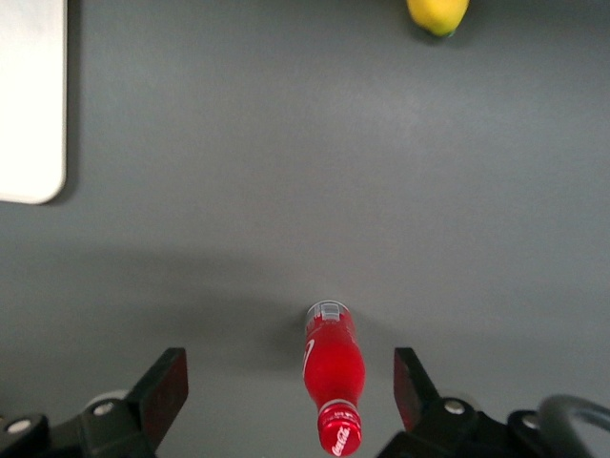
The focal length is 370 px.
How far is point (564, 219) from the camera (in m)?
0.394
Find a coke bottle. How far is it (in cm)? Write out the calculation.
Pixel: (333, 383)
Edges: (303, 378), (365, 378)
Size in pixels = 365 - 303 = 62 px
Real size ≈ 4.9 cm
Depth = focal length × real size / size in pixels = 370 × 4.9 / 62 = 29.2 cm
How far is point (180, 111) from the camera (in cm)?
37.4
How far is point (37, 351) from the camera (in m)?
0.410
